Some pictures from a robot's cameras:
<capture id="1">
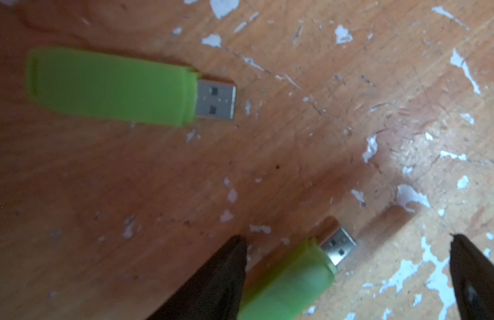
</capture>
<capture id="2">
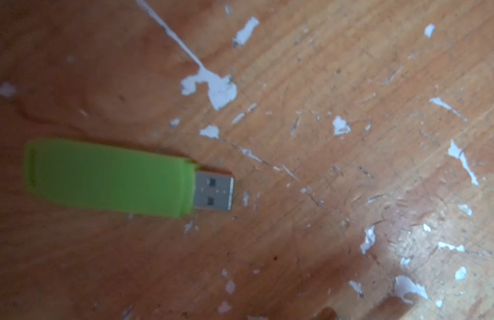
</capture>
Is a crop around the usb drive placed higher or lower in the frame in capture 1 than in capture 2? Higher
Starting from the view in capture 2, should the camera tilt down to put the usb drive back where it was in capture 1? Yes
